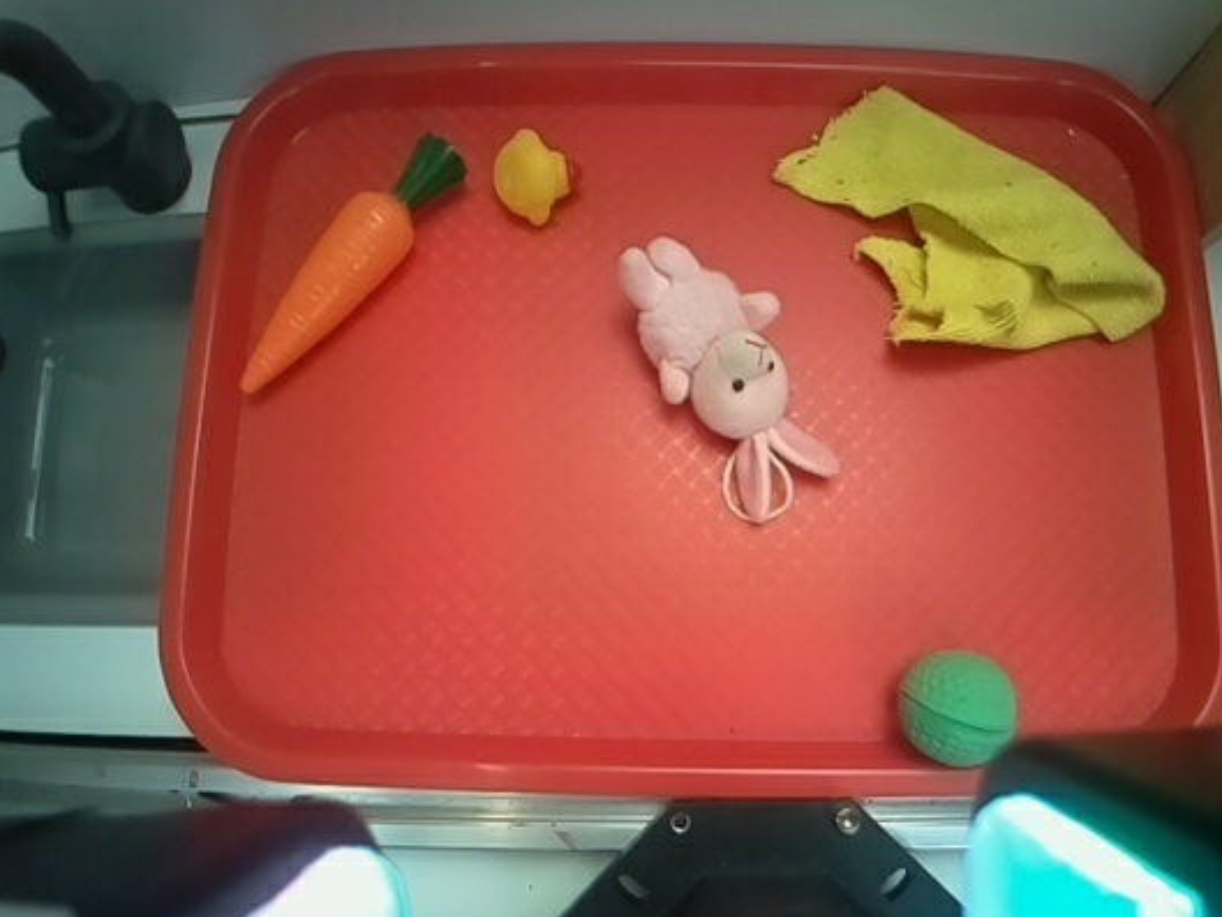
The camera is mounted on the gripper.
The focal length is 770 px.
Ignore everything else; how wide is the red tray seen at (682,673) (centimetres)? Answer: About 41.4 centimetres.
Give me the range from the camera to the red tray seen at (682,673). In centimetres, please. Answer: About 29.2 centimetres.
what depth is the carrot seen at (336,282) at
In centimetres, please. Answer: About 29.2 centimetres.
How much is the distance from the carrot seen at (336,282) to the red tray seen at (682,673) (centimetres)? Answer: About 20.3 centimetres.
